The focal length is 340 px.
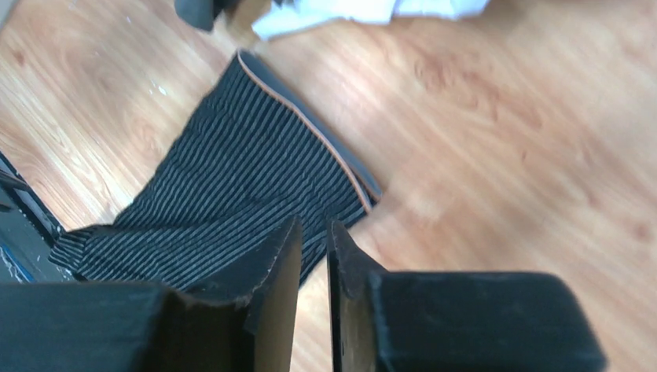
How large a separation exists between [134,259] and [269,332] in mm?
281

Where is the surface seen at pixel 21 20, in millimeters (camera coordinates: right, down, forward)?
(-315, -170, 340)

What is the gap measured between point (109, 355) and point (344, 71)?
226 millimetres

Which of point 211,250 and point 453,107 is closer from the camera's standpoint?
point 453,107

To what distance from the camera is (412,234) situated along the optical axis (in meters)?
0.23

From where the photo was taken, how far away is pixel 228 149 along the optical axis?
25.8cm

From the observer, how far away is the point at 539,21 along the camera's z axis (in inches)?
7.44

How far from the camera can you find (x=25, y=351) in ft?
0.10

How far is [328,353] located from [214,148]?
188 millimetres

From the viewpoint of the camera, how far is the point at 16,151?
0.38 metres

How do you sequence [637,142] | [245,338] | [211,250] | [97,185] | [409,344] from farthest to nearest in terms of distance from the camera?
[97,185] > [211,250] > [637,142] > [245,338] > [409,344]

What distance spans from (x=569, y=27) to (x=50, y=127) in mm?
460

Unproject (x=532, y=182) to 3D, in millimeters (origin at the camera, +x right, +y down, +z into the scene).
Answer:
(124, -2, 204)

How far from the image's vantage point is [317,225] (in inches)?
9.51

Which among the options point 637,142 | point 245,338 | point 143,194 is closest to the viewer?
point 245,338

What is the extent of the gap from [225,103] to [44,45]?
0.24 m

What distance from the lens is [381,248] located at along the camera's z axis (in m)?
0.24

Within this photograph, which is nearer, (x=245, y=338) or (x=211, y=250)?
(x=245, y=338)

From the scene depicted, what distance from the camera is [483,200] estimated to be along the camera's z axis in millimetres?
214

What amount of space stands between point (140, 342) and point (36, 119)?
450 mm

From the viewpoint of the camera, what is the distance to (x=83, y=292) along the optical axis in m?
0.03

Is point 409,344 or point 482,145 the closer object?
point 409,344

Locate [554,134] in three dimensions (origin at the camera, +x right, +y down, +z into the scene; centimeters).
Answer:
(13.2, -3.0, 19.5)
